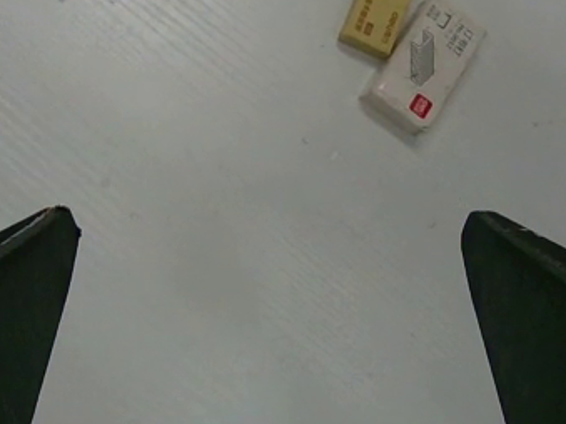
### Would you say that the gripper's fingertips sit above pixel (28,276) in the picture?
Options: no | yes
yes

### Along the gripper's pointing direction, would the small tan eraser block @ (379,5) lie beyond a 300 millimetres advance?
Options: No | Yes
No

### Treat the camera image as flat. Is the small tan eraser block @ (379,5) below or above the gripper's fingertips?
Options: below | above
above

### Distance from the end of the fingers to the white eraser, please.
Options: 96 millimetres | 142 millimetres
142 millimetres

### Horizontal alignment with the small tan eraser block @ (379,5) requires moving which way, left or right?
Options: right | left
right

